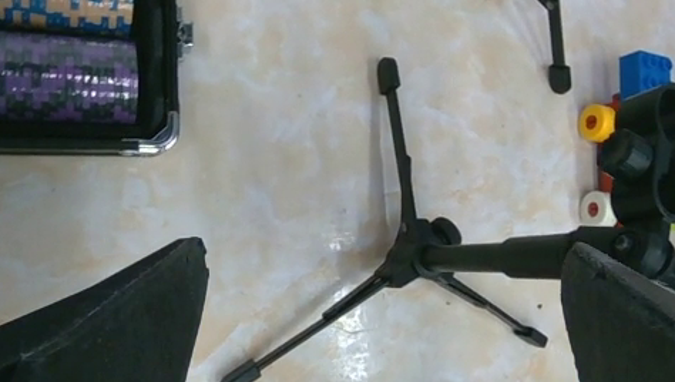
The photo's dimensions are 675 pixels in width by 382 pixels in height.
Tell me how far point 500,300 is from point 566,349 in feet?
0.219

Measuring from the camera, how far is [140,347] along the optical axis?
4.52 inches

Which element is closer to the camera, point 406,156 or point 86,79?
point 86,79

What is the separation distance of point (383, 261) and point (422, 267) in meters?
0.044

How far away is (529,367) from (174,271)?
0.340 m

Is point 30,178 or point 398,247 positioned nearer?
point 30,178

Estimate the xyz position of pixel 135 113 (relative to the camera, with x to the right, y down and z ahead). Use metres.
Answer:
(-0.094, -0.037, 0.294)

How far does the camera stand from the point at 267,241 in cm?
35.2

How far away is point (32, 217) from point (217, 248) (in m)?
0.091

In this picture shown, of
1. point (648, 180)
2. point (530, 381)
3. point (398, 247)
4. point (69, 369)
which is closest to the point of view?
point (69, 369)

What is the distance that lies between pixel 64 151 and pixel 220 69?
0.316 feet

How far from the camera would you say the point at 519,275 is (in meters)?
0.269

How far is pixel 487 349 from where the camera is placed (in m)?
0.401

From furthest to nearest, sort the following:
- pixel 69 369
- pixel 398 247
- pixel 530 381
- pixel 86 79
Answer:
pixel 530 381 > pixel 398 247 > pixel 86 79 > pixel 69 369

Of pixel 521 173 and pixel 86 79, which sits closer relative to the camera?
pixel 86 79

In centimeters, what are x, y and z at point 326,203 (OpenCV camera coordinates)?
(-0.6, 0.7, 36.8)

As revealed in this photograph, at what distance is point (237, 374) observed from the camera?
0.329m

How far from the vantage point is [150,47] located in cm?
29.9

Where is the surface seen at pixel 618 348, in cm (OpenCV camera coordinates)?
(5.2, 2.9, 11.0)

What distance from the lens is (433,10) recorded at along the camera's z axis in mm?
412

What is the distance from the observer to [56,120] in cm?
28.8

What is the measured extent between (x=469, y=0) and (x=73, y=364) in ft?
1.286

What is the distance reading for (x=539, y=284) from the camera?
1.388 ft
